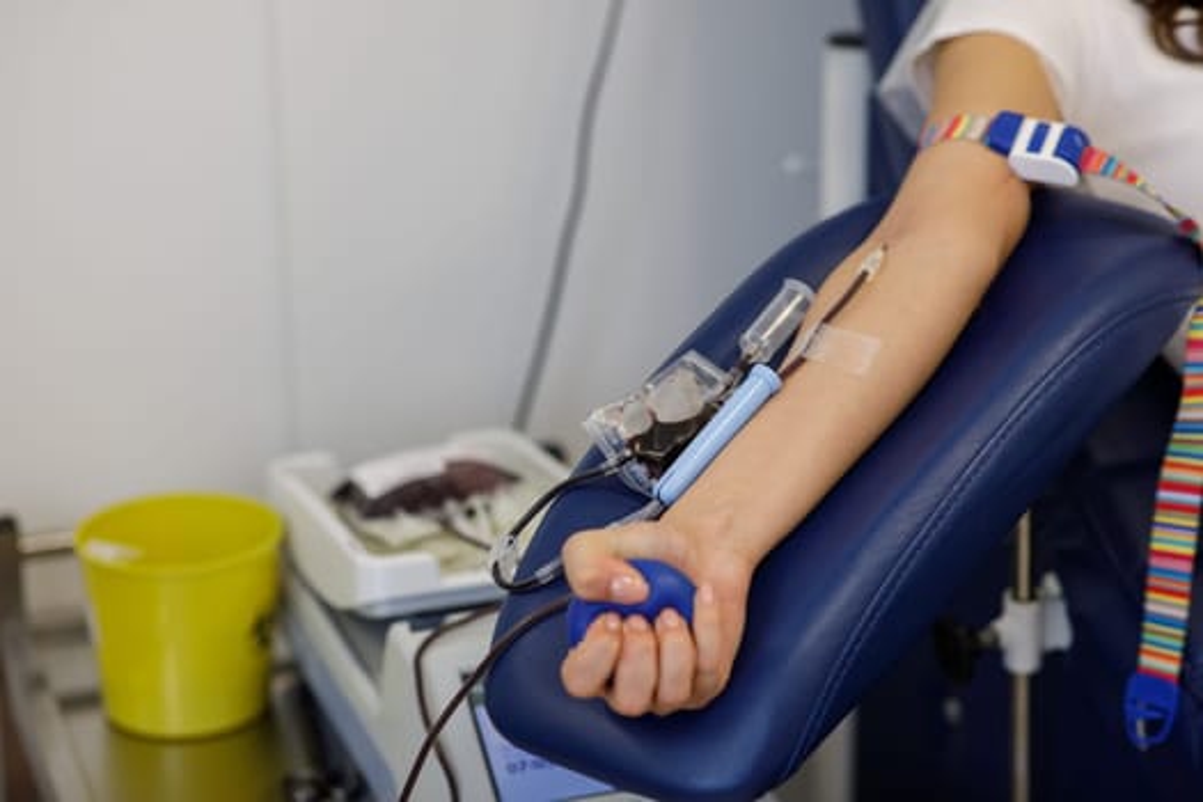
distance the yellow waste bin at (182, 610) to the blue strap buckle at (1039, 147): 2.5 ft.
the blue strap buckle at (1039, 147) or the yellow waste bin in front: The blue strap buckle.
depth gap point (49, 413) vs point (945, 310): 2.0 ft.
